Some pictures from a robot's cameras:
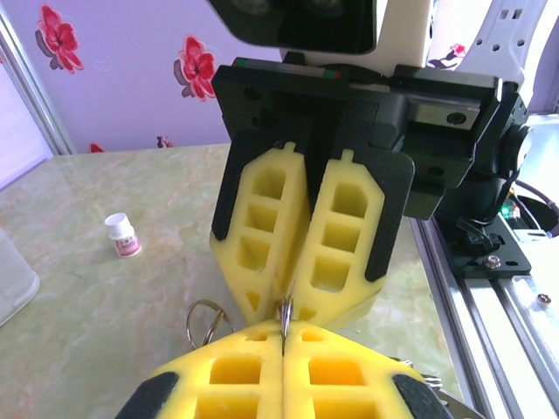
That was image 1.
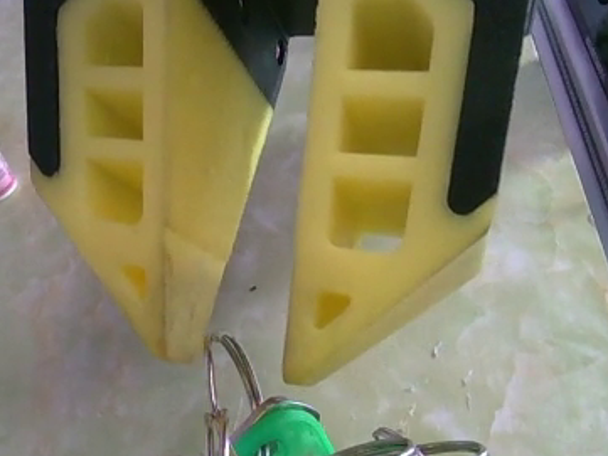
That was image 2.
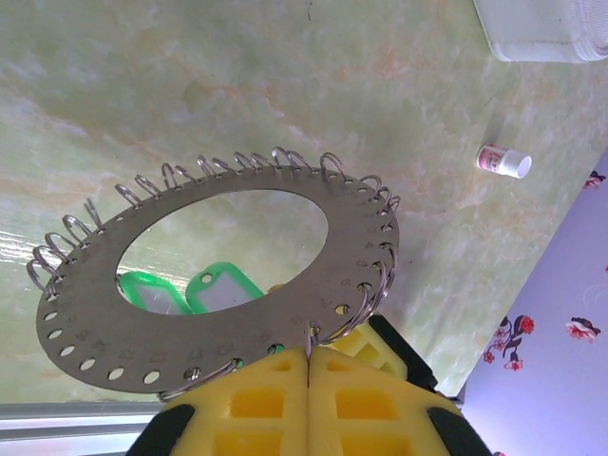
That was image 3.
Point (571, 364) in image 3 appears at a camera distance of 62 cm.
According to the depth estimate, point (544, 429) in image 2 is 26 cm from the camera.
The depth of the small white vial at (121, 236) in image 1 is 41 cm.
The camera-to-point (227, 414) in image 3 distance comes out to 7 cm.
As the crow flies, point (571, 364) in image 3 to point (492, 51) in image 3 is 54 cm.
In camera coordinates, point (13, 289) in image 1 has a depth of 36 cm.
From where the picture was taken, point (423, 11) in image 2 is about 9 cm away.
